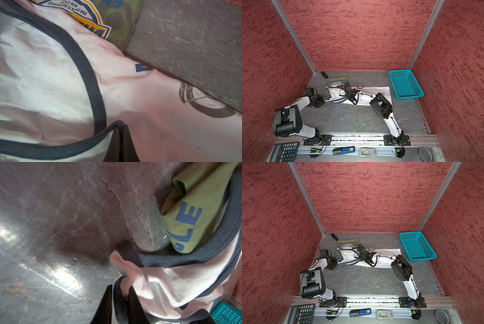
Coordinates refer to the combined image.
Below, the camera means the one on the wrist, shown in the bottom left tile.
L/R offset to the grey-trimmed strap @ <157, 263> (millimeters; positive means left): -49
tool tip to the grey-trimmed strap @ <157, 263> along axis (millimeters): 39
